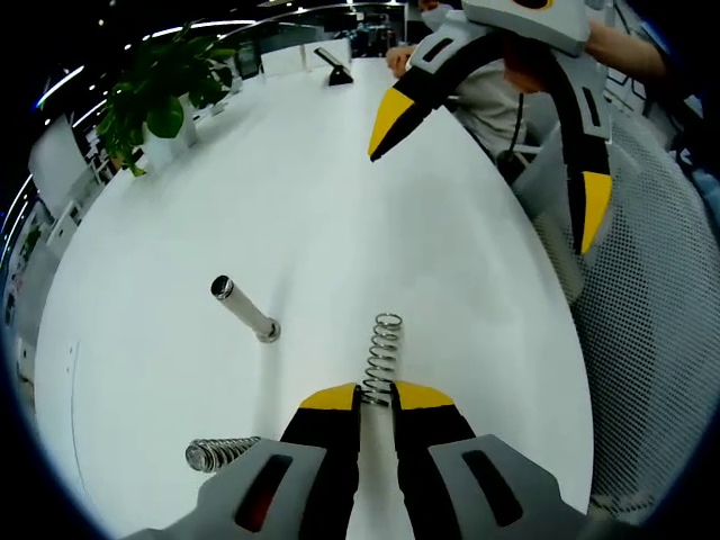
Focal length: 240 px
Input: So how far away from us is point (375, 395) in this picture? Tell me briefly.
Output: Maybe 12.2 centimeters.
Input: For my depth test, please say which of point (287, 134) and point (395, 394) is the farther object. Answer in a sentence.
Output: Point (287, 134) is the more distant one.
Input: At what distance from the camera does point (404, 348) appear? Tell me briefly.
Output: About 14.0 centimeters from the camera.
Input: Is point (558, 201) less than 30 centimeters from the camera? Yes or no?
Output: Yes
